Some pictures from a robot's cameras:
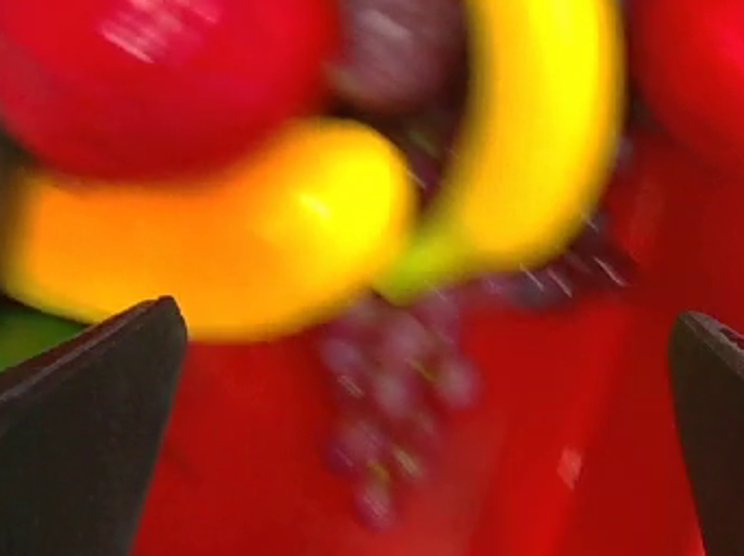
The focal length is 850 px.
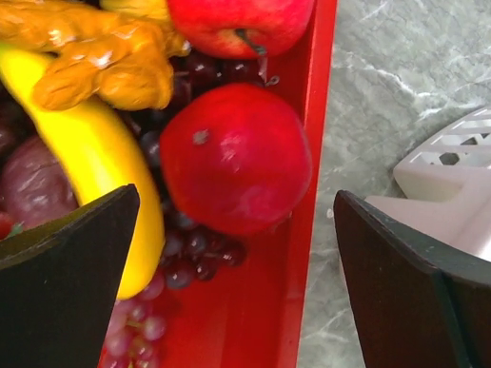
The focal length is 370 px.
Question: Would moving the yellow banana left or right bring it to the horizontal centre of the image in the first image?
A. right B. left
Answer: B

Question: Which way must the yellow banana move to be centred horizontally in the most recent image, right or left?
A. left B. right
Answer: B

